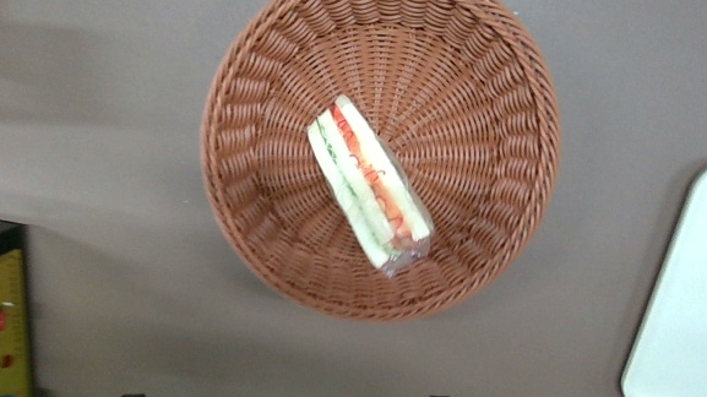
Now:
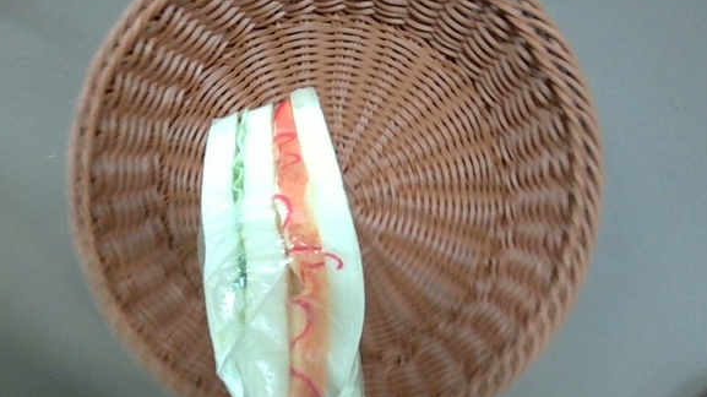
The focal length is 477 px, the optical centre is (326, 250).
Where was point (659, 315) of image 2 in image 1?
[635, 139]
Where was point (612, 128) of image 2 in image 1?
[551, 23]
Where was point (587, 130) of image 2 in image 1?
[526, 45]
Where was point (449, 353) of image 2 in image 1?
[492, 223]
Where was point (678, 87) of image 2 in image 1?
out of view
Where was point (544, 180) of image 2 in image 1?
[512, 86]
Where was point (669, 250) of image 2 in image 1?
[626, 91]
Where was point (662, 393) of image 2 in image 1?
[657, 192]
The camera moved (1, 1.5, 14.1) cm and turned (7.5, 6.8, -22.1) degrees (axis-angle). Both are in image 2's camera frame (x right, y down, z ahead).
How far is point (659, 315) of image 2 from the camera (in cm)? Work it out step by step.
Same point in image 1: (635, 139)
Lens distortion: small
Without the rotation = (635, 139) rotated by (-7.5, -6.8, 22.1) degrees = (565, 311)
Shift in x = 565 - 659 = -94 px
Pixels from centre = 565 - 326 = 239 px
Depth = (focal length * move right - pixels from centre * move ahead) / shift = (477 * 1 - 239 * 14.1) / (-94) = (477 - 3369.9) / (-94) = -2892.9 / (-94) = 30.8 cm
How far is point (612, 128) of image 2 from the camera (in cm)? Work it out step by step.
Same point in image 1: (551, 23)
Lens distortion: small
Without the rotation = (551, 23) rotated by (-7.5, -6.8, 22.1) degrees = (529, 184)
Shift in x = 529 - 612 = -83 px
Pixels from centre = 529 - 326 = 203 px
Depth = (focal length * move right - pixels from centre * move ahead) / shift = (477 * 1 - 203 * 14.1) / (-83) = (477 - 2862.3) / (-83) = -2385.3 / (-83) = 28.7 cm
